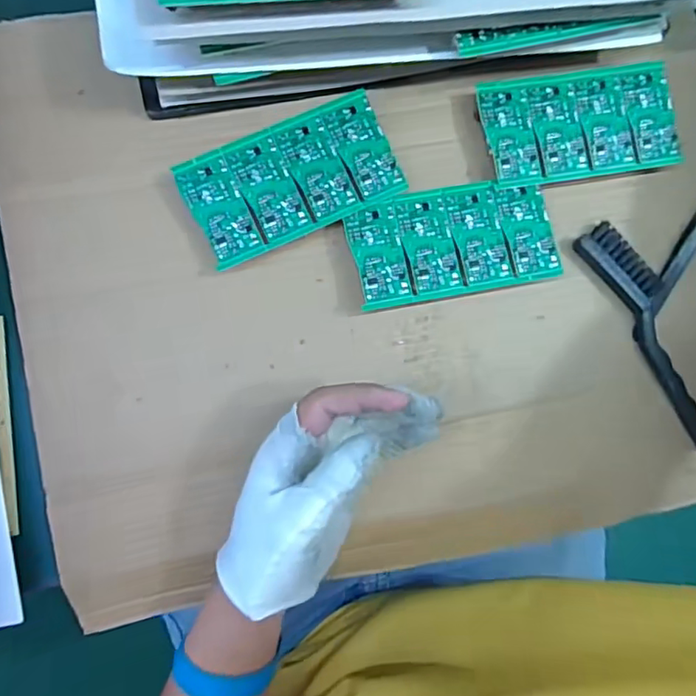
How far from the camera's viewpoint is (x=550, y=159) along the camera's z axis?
37.9 centimetres

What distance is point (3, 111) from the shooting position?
0.354 metres

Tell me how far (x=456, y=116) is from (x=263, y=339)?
208 mm

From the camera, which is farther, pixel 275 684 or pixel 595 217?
pixel 275 684

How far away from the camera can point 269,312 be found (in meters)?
0.370

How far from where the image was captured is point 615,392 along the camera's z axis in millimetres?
389

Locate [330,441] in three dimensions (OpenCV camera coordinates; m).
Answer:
(-0.010, 0.055, 0.324)

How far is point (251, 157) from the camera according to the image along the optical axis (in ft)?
1.171

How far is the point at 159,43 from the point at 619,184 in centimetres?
32.0

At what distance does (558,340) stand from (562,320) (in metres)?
0.014

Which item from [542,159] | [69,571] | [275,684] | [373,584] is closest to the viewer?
[69,571]

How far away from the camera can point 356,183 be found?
14.26 inches

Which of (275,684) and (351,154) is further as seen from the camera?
(275,684)

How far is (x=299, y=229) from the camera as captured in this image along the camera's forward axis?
0.358 metres

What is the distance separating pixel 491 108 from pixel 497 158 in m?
0.035

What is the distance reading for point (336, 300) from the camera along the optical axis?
376mm

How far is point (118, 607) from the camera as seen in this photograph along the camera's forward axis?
0.358 m

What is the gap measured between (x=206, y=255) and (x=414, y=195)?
144mm

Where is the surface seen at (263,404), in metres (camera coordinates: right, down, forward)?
(-0.056, 0.037, 0.368)

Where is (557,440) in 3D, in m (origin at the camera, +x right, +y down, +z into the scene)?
(0.145, 0.064, 0.386)

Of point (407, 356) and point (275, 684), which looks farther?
point (275, 684)

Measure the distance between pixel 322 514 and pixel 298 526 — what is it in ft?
0.044

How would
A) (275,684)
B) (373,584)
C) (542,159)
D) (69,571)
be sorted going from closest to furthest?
(69,571), (542,159), (275,684), (373,584)
